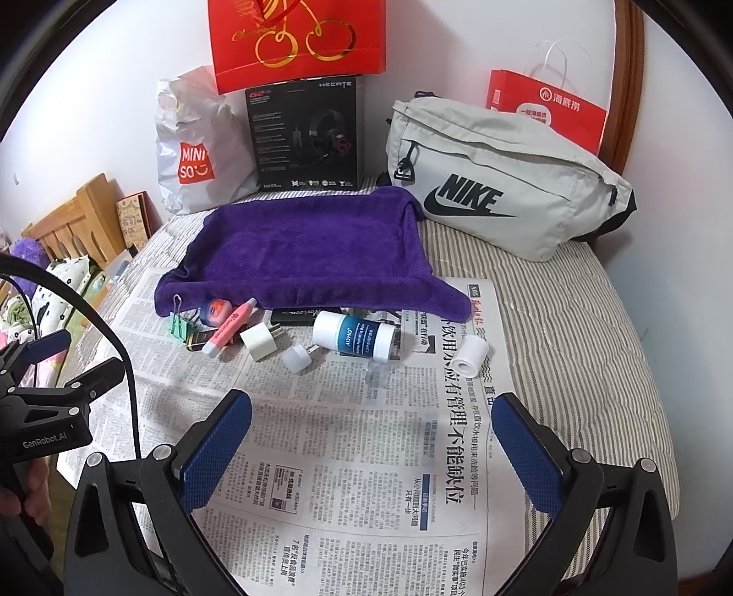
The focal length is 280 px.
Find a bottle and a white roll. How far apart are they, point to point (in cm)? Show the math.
Bottle: pixel (347, 333), depth ≈ 25.7 cm
White roll: pixel (467, 363), depth ≈ 24.6 cm
Difference across the image ≈ 11.3 cm
Depth difference = 25.7 − 24.6 = 1.1 cm
Total distance = √(difference across the image² + depth difference²) = √(11.3² + 1.1²) = 11.4 cm
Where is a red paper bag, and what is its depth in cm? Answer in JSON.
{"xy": [568, 114], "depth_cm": 32.2}
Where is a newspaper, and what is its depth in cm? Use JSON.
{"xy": [352, 487], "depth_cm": 19.2}
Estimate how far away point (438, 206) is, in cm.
40.8
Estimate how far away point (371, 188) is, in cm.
53.1
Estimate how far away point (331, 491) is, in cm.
18.9
